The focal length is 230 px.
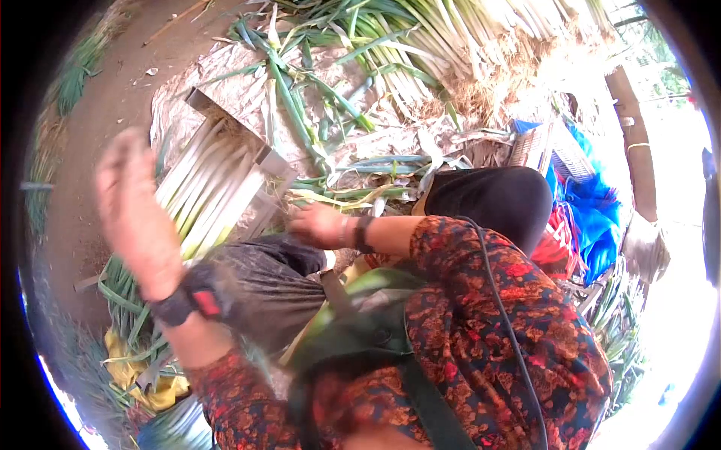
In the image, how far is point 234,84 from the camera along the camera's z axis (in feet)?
2.048

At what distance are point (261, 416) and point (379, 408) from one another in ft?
0.511

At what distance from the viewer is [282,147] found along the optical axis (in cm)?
67.9

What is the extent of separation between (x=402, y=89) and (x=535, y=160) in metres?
0.522

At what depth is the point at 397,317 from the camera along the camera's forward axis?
0.858ft

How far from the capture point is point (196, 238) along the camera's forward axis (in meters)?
0.427

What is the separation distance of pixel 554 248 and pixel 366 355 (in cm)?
71.8

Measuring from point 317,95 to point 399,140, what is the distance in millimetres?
319

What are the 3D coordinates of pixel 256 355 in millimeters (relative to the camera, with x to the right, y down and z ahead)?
(-169, 185, 278)

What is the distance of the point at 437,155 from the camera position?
71.4cm

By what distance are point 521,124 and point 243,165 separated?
1.046m

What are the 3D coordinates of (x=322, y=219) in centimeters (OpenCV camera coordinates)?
(-8.5, -2.0, 41.3)

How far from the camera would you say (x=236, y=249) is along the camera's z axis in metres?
0.314

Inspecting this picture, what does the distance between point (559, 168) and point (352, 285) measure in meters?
0.979

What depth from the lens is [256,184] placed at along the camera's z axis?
0.461m

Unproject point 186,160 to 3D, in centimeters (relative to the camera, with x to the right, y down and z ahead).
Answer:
(-44.9, -17.3, 41.4)

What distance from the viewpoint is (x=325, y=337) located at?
0.271m

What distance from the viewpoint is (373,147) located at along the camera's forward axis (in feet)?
2.337
